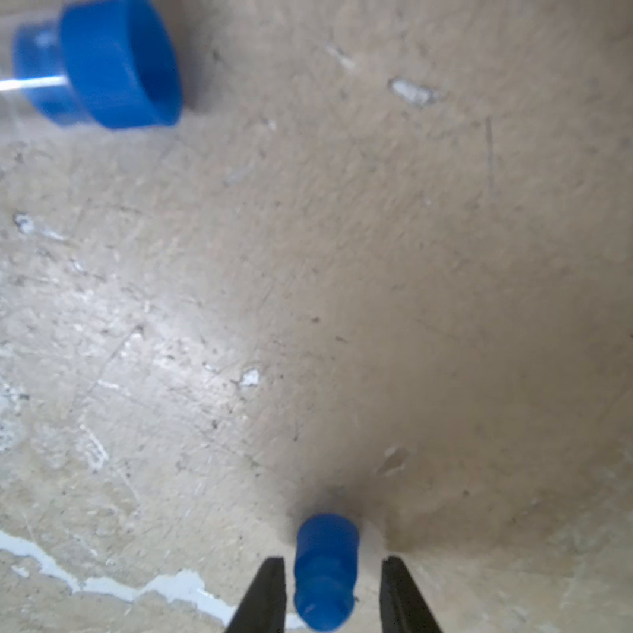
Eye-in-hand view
Prompt: How wide should I open the fingers to get around the loose stopper, in millimeters?
Response: 15 mm

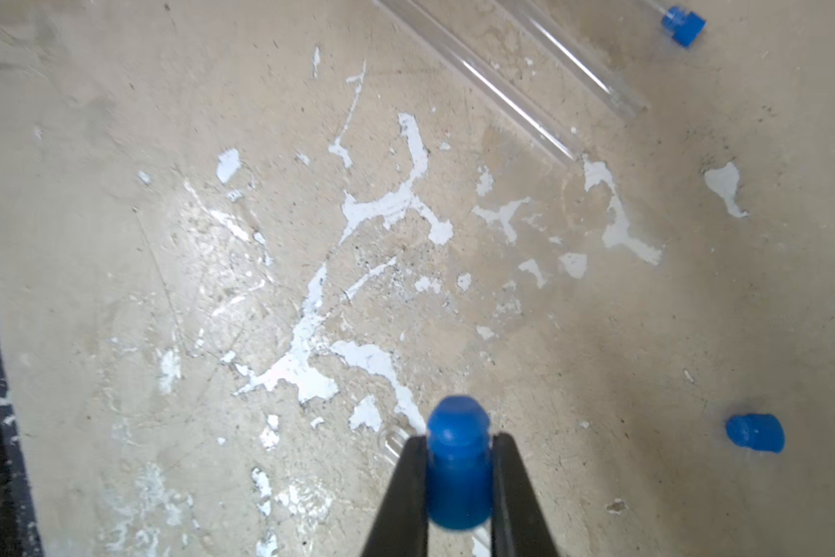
Prompt: How wide should I open the fingers to get around the blue stopper, in millimeters?
Response: 13 mm

